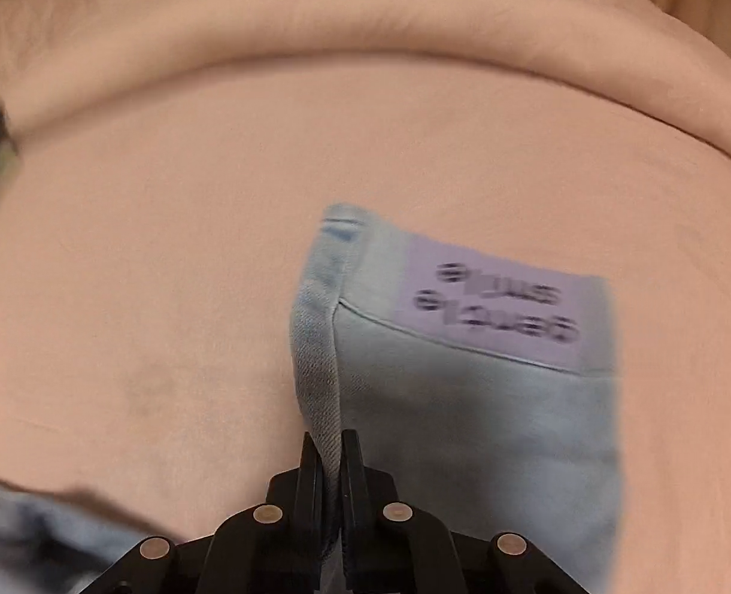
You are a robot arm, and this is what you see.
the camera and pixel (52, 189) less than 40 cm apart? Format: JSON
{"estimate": true}
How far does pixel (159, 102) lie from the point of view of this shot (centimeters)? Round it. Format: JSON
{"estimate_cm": 24}
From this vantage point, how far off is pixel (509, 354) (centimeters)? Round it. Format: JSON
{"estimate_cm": 13}
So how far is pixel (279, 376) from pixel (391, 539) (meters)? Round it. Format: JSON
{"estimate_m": 0.08}
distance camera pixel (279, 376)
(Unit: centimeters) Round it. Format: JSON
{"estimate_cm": 14}
